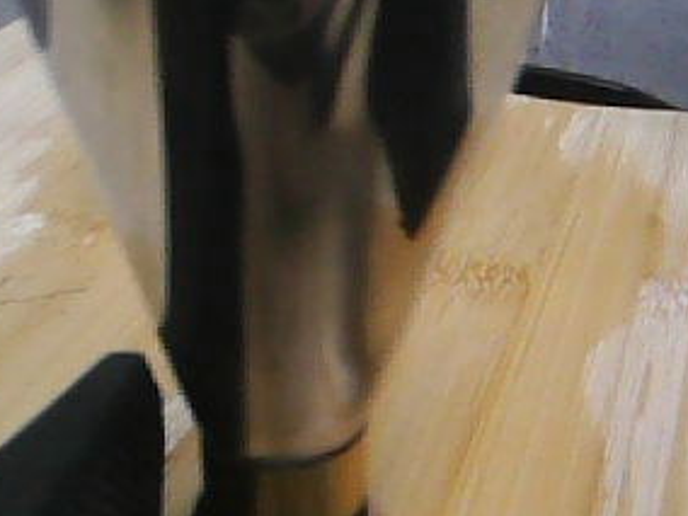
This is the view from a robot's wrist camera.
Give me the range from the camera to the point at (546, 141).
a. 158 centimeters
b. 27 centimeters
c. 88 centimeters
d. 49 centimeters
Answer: b. 27 centimeters
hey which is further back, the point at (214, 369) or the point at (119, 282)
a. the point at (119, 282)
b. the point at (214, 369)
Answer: a. the point at (119, 282)
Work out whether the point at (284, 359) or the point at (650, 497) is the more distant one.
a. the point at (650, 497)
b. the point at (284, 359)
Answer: a. the point at (650, 497)
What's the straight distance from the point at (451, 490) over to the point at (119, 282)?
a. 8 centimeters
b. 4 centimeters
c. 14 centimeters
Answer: a. 8 centimeters
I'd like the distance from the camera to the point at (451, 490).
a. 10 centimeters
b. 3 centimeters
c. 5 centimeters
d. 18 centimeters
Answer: d. 18 centimeters
